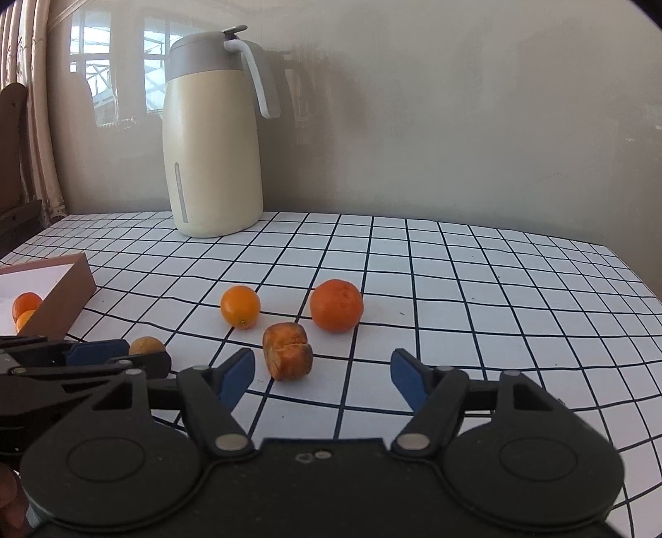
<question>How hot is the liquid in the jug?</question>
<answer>I can't tell from the photo whether the jug holds any liquid or how hot it would be.</answer>
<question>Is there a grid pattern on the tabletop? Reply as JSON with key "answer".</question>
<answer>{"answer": "yes"}</answer>
<question>For the yellow-orange fruit located at (x=240, y=307) and the shrivelled brown-orange fruit located at (x=287, y=352), which is farther from the camera?</question>
<answer>yellow-orange fruit</answer>
<question>How much distance separates the camera from the deeper orange mandarin located at (x=336, y=305) (centimeters)? Digits only.</question>
<answer>22</answer>
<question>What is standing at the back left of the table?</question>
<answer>A cream jug with a handle</answer>
<question>does pixel (x=394, y=147) sit further than 30cm away from the lens</question>
<answer>Yep</answer>
